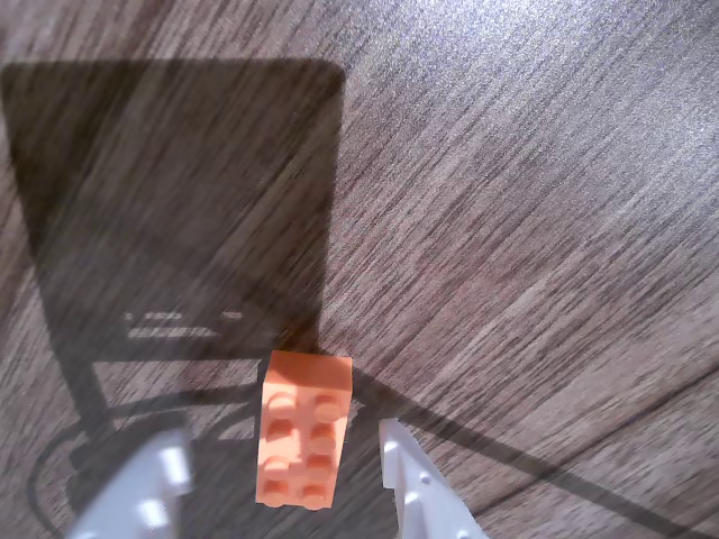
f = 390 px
Point to the lego block.
(302,432)
Which is closest to the camera between the point at (551,476) and the point at (536,230)?
point at (536,230)
